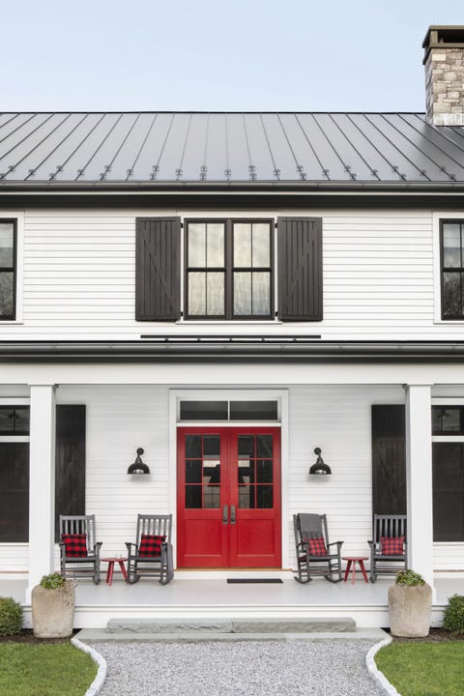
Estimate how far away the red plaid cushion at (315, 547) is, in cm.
1257.8
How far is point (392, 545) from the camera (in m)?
12.523
